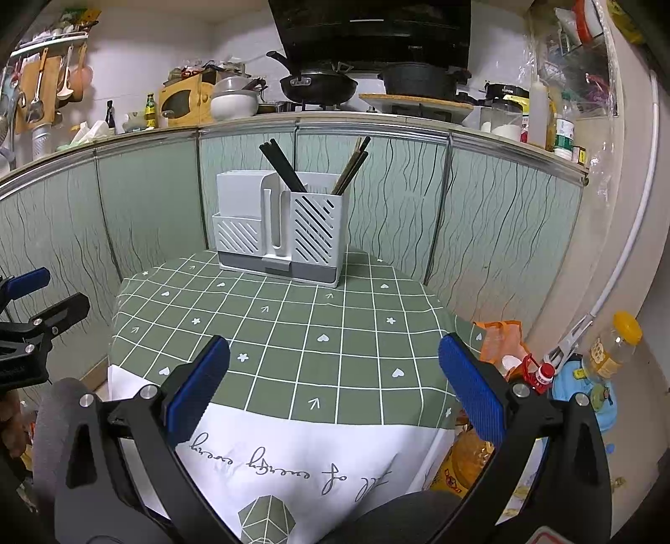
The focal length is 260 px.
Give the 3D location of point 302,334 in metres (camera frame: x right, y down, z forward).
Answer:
(-0.040, 0.092, 0.341)

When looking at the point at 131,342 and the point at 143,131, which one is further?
the point at 143,131

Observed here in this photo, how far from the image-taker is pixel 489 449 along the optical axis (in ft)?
1.003

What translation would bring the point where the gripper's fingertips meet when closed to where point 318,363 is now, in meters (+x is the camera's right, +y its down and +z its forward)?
(-0.018, 0.081, 0.170)

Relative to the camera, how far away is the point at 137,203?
2.188ft

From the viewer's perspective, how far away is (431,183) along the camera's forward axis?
63.3cm

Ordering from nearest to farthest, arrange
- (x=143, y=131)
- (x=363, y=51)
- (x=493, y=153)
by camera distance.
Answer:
1. (x=493, y=153)
2. (x=143, y=131)
3. (x=363, y=51)

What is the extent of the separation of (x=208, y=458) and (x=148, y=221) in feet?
2.770

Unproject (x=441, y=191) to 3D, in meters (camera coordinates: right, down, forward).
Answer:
(0.293, -0.206, 0.629)

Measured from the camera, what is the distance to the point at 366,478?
17.8cm

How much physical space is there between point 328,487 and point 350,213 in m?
0.695

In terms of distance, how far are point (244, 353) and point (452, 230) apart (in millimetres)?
603

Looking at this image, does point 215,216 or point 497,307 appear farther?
point 497,307

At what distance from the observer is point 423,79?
2.198 ft

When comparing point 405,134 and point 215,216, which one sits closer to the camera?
point 215,216

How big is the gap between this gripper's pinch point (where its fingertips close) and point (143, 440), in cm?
10.1

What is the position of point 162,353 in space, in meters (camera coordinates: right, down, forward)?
(-0.230, 0.117, 0.280)

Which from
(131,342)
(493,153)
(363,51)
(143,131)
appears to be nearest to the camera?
(131,342)

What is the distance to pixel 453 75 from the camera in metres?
0.638

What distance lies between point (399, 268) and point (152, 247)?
867 mm

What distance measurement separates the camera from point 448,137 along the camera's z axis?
0.560 metres

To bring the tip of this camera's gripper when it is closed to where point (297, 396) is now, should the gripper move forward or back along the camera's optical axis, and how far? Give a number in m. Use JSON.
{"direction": "forward", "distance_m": 0.128}

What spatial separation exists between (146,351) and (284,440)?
229mm

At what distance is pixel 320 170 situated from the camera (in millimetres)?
734

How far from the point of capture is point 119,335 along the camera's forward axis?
285 millimetres

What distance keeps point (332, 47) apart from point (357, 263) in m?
1.108

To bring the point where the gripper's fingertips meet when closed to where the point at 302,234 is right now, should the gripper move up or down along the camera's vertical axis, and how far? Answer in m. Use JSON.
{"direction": "up", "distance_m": 0.089}
